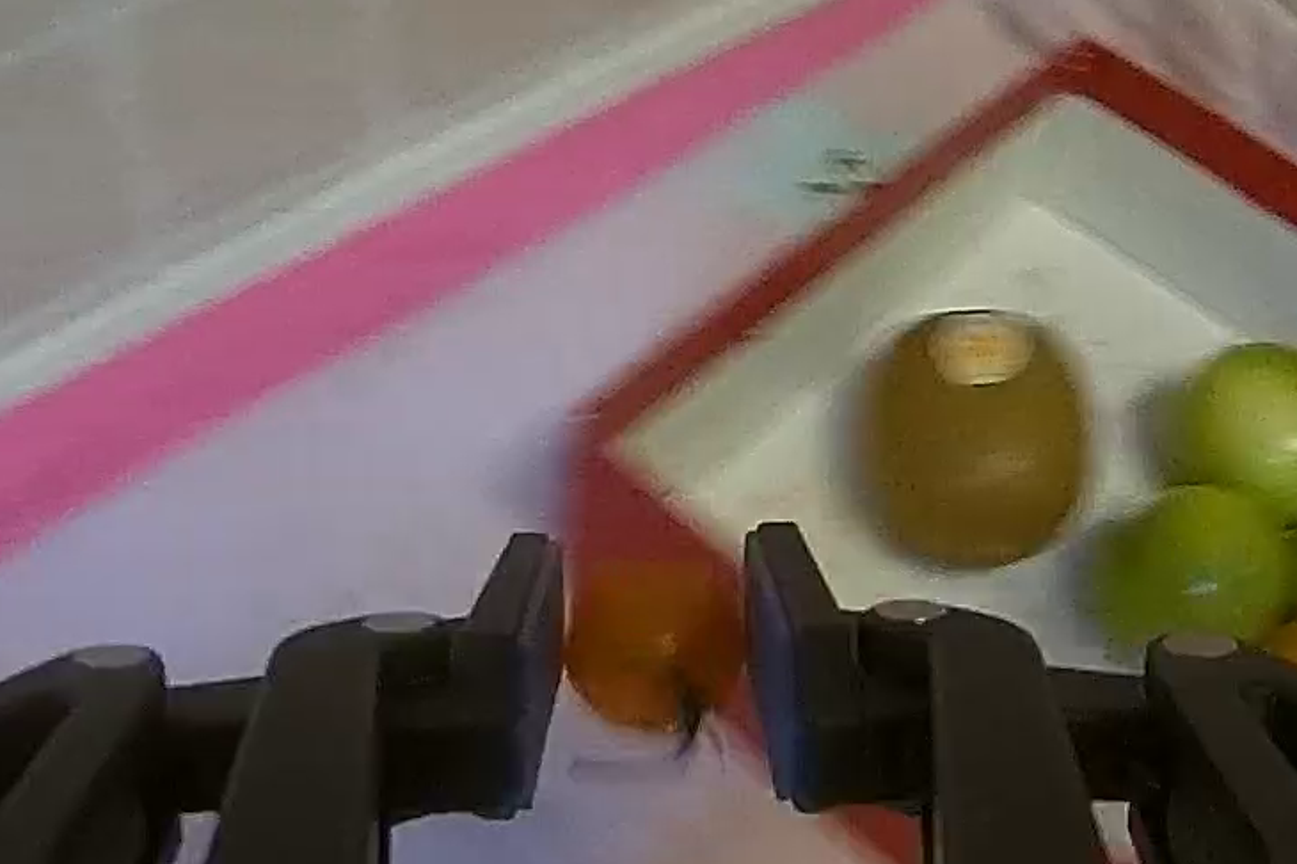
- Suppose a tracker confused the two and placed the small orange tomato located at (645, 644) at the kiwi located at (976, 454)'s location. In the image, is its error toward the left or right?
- Right.
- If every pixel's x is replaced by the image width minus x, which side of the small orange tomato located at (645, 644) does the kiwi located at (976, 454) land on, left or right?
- Left.
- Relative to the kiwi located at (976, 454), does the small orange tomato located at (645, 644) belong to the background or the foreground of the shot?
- The foreground.
